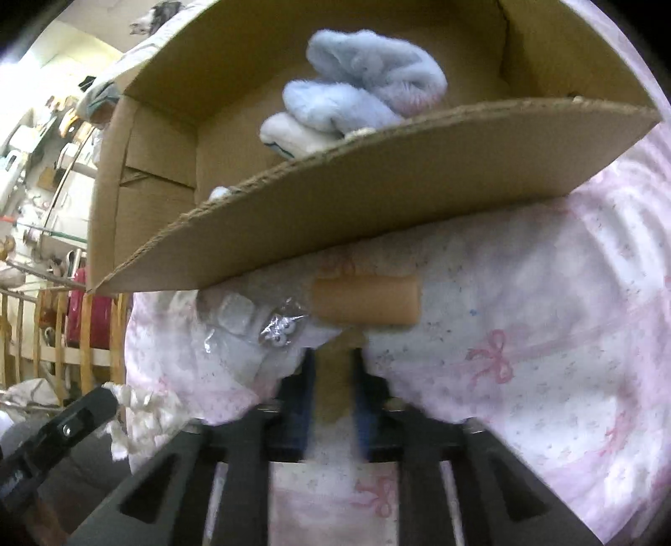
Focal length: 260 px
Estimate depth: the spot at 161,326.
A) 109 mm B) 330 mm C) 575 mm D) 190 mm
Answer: D
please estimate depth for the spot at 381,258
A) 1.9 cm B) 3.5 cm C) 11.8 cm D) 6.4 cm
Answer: C
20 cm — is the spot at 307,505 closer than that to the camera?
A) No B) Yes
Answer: B
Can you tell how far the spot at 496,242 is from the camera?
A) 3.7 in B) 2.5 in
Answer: A
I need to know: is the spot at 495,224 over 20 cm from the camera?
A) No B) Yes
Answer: A
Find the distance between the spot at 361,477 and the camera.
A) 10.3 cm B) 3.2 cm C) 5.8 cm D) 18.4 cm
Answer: A
